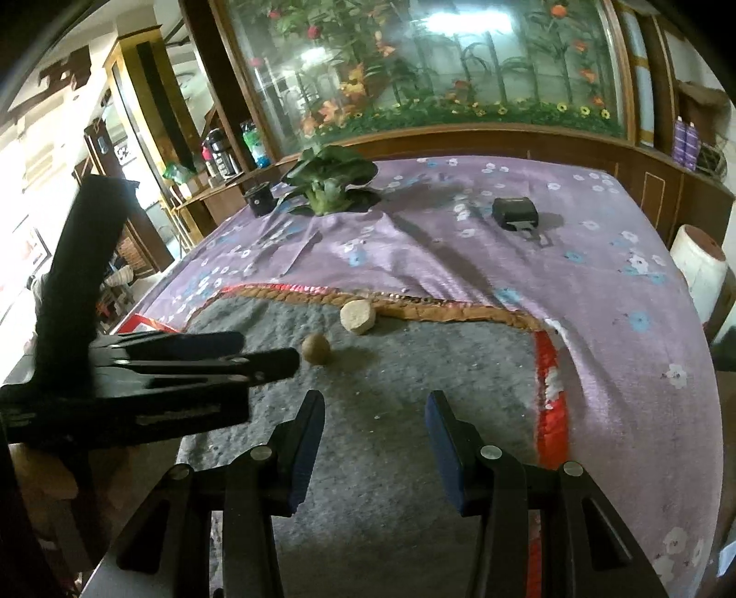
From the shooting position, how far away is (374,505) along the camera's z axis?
0.443ft

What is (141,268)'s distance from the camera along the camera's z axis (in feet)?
10.00

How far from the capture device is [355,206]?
409mm

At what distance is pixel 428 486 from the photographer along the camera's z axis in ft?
0.44

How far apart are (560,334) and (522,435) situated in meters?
0.09

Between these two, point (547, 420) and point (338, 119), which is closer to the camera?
point (547, 420)

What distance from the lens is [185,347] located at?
163 mm

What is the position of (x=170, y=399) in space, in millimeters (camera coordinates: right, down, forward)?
(-69, 25, 78)

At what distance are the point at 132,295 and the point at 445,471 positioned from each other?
13.399 feet

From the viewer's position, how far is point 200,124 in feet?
5.15

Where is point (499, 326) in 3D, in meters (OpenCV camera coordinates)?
(0.088, -0.001, 0.182)

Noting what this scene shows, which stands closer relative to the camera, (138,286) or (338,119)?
(338,119)

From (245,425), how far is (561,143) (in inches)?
52.35

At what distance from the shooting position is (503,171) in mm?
415

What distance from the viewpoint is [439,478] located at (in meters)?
0.14

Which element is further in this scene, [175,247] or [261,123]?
[175,247]

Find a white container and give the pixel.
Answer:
[699, 267]

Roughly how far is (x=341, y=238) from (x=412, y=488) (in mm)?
301
